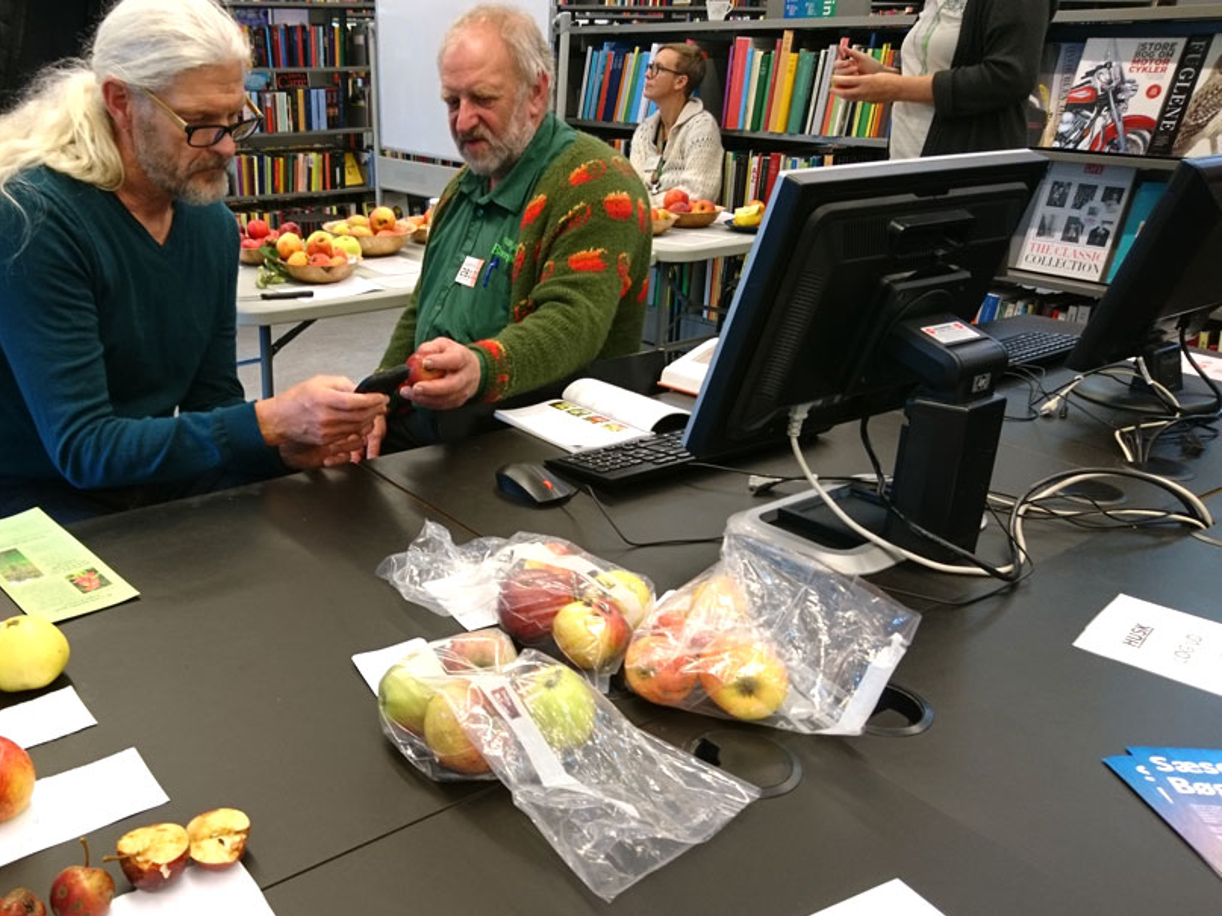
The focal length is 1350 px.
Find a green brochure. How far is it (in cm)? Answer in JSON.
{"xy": [46, 567], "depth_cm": 135.3}
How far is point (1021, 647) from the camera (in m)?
1.25
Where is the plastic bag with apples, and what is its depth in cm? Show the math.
Pixel: (554, 757)
Endpoints: (394, 666), (706, 839)
Size in the image = sqrt((706 - 394)^2 + (839 - 666)^2) = 357 px
True size: about 28.1 cm
Depth = focal length * true size / size in the image = 1350 * 28.1 / 357 = 106.3 cm
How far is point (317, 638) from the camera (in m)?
1.25
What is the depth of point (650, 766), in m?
1.07
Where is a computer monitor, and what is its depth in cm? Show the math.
Pixel: (877, 324)
Endpoints: (856, 542), (907, 161)
Size in the image = sqrt((907 - 856)^2 + (542 - 161)^2) = 384 px
True size: about 38.4 cm
Depth = focal length * true size / size in the image = 1350 * 38.4 / 384 = 135.0 cm
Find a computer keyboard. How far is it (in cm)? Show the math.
Pixel: (626, 461)
Endpoints: (547, 467), (689, 453)
Size in the image = sqrt((689 - 547)^2 + (467 - 453)^2) = 143 px
True size: about 17.1 cm
Depth = focal length * true size / size in the image = 1350 * 17.1 / 143 = 161.4 cm
